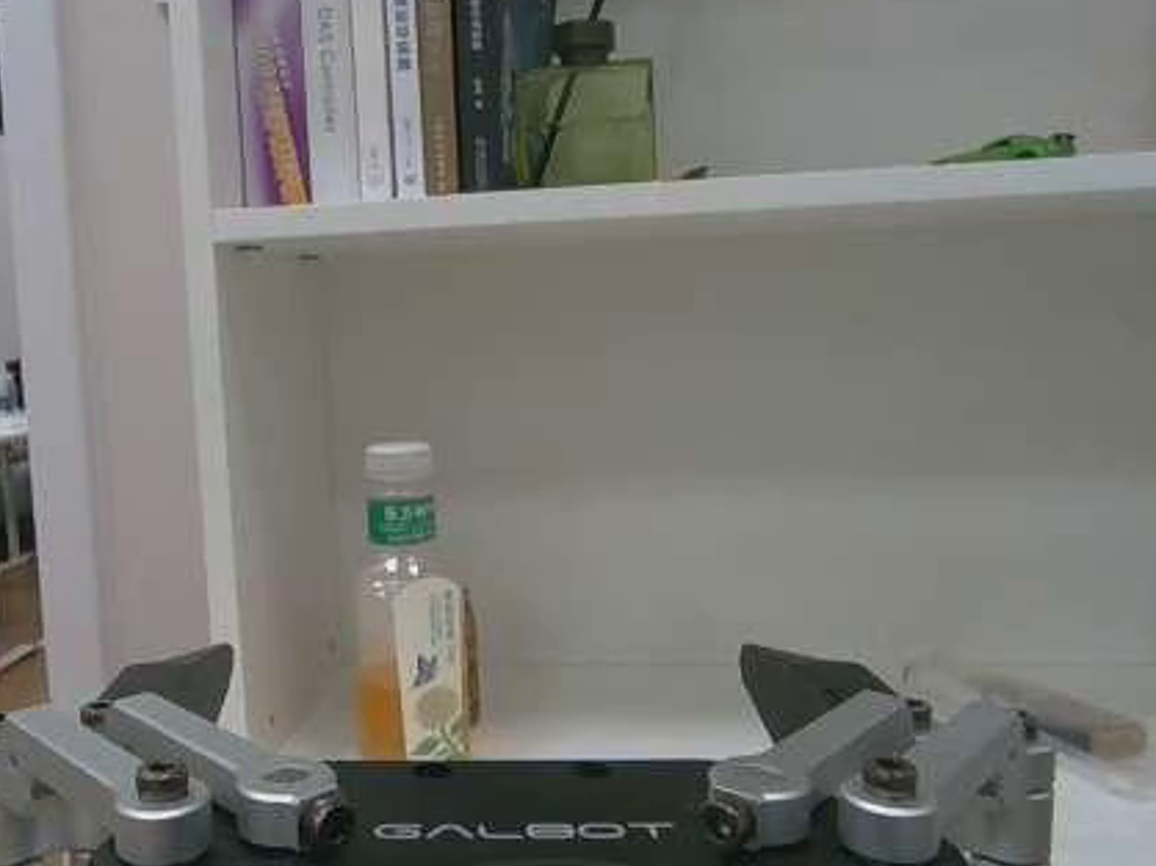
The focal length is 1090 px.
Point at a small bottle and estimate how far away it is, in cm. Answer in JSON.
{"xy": [413, 684], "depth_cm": 63.6}
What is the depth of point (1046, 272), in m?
0.779
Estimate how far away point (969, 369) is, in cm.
79.4
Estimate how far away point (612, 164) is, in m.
0.697
